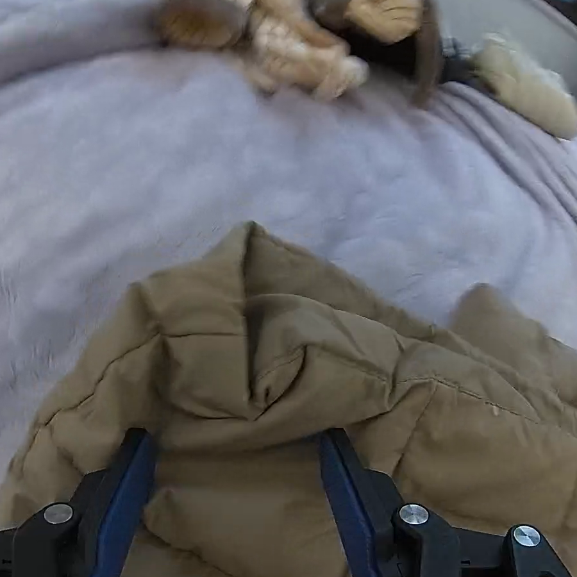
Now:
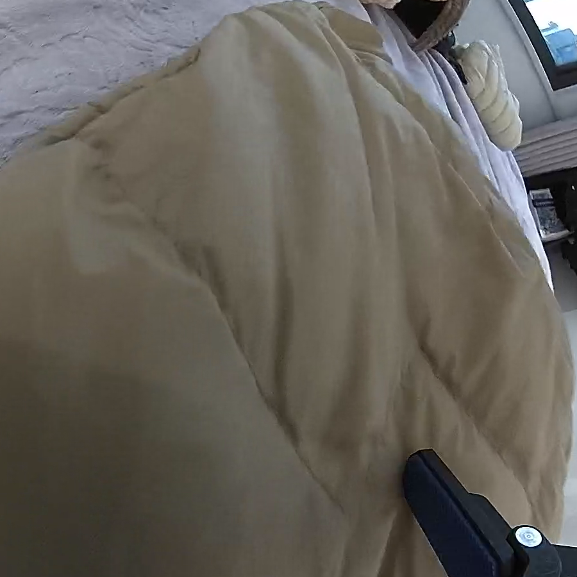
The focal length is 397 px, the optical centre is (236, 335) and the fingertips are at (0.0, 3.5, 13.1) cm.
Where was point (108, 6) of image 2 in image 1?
[20, 376]
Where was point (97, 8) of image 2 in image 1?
[13, 383]
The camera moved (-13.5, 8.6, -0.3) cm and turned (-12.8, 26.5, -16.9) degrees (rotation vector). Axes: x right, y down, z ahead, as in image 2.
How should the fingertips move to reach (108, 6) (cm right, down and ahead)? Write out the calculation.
Same point in image 1: (20, 376)
Lens distortion: large, but it has little effect on this depth
Without the rotation = (20, 376) rotated by (12.8, -26.5, 16.9) degrees = (-331, 144)
Shift in x = -331 − 108 = -439 px
Pixels from centre = -331 − 236 = -567 px
Depth = (focal length × move right − pixels from centre × move ahead) ÷ shift = (397 × (-13.5) − (-567) × (-0.3)) ÷ (-439) = (-5359.5 − 170.1) ÷ (-439) = -5529.6 ÷ (-439) = 12.6 cm
Right of the camera ≈ -5.8 cm
Down from the camera ≈ -14.9 cm
Offset = (right, down, depth) − fingertips = (-5.8, -14.9, 12.6) − (0.0, 3.5, 13.1) = (-5.8, -18.4, -0.5) cm
Between the fingers? no
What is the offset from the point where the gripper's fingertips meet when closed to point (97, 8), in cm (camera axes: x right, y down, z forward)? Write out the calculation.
Same point in image 1: (13, 383)
Lens distortion: large, but it has little effect on this depth
Without the rotation = (13, 383) rotated by (12.8, -26.5, 16.9) degrees = (-349, 150)
Shift in x = -349 − 97 = -446 px
Pixels from centre = -349 − 236 = -585 px
Depth = (focal length × move right − pixels from centre × move ahead) ÷ shift = (397 × (-13.5) − (-585) × (-0.3)) ÷ (-446) = (-5359.5 − 175.5) ÷ (-446) = -5535 ÷ (-446) = 12.4 cm
Right of the camera ≈ -6.2 cm
Down from the camera ≈ -14.7 cm
Offset = (right, down, depth) − fingertips = (-6.2, -14.7, 12.4) − (0.0, 3.5, 13.1) = (-6.2, -18.2, -0.7) cm
Between the fingers? no
